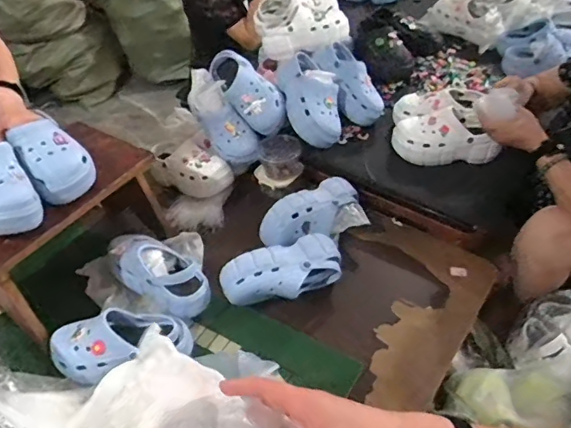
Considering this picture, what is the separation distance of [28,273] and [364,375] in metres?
0.880

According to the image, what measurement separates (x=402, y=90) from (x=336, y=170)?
1.269 ft

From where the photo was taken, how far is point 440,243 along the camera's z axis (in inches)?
45.90

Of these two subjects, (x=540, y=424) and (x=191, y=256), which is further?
(x=191, y=256)

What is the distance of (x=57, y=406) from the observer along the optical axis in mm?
867

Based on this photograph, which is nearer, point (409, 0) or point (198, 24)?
point (198, 24)

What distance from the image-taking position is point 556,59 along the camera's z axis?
1.451 m

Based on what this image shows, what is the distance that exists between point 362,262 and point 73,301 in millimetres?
773

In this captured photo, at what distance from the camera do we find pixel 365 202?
1257 millimetres

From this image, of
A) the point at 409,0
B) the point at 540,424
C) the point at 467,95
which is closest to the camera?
the point at 540,424

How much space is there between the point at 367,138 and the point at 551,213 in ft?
1.695

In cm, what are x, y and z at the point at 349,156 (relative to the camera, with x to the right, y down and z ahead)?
(18.2, -16.4, 134.7)

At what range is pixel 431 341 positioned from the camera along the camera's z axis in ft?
3.316

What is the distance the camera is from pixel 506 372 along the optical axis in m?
1.010

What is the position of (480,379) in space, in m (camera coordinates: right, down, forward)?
(0.408, 0.348, 0.983)

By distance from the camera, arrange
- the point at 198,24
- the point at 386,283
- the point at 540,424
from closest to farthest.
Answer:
the point at 540,424
the point at 386,283
the point at 198,24

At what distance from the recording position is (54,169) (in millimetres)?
920

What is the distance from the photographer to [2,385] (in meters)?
0.903

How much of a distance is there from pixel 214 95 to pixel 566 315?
1.022 metres

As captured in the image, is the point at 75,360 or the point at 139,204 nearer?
the point at 75,360

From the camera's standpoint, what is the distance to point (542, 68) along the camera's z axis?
1452 millimetres

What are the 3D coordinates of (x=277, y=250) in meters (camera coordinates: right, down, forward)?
(-0.016, 0.079, 1.036)

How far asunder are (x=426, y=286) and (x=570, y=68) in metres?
0.691
